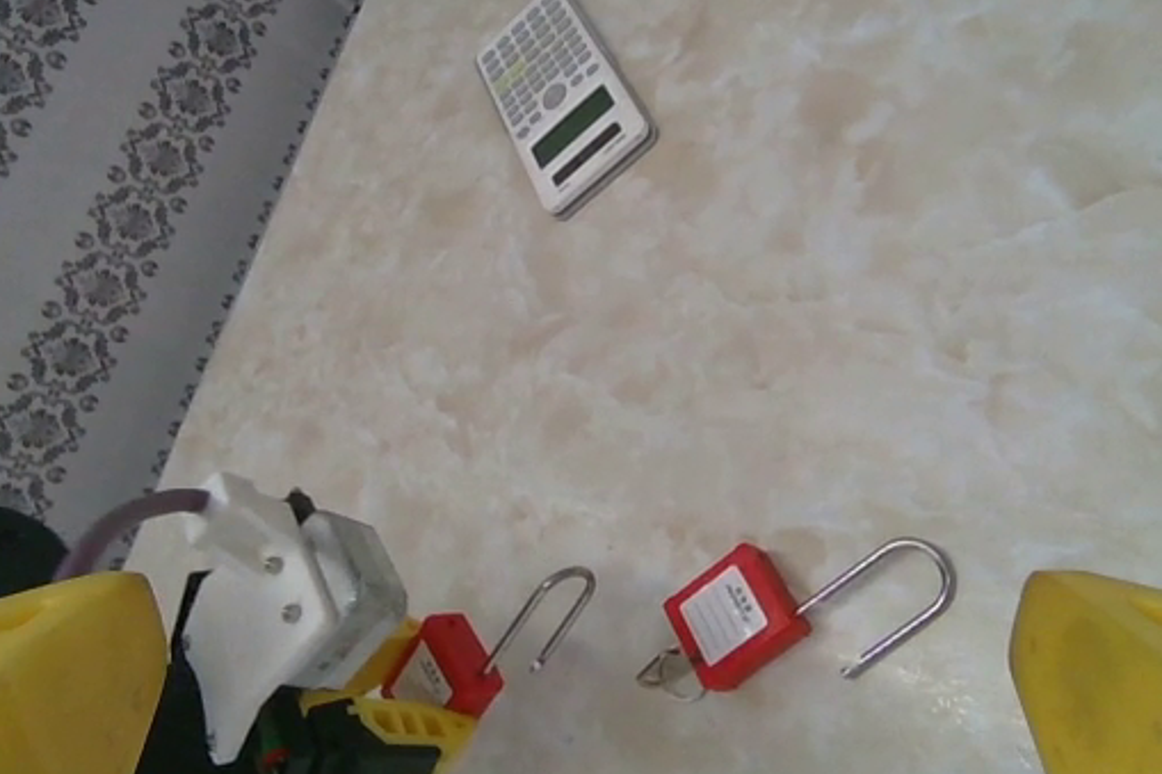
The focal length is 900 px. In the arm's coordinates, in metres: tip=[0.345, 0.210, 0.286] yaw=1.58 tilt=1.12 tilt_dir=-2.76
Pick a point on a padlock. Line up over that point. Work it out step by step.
Padlock: at (448, 670)
Going straight down, the gripper lands at: (1104, 745)
Offset right in the picture: about -0.213 m
Offset up in the picture: about 0.033 m
Picture right, in the arm's axes = (cos(yaw), sin(yaw)) = (cos(1.58), sin(1.58)) = (-0.009, 1.000)
Picture up, in the arm's axes = (-sin(yaw), cos(yaw)) = (-1.000, -0.009)
Move = offset right * picture right + offset up * picture up = -0.213 * (-0.009, 1.000) + 0.033 * (-1.000, -0.009) = (-0.031, -0.213) m
New position = tip + move = (0.345, 0.210) + (-0.031, -0.213) = (0.314, -0.003) m
Length of the move = sqrt((-0.031)^2 + (-0.213)^2) = 0.215 m
Already lined up (within 0.02 m)? 0.215 >= 0.02, so no
